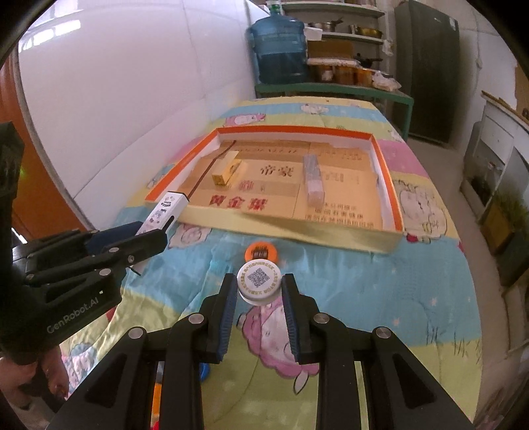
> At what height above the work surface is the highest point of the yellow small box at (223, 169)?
0.026 m
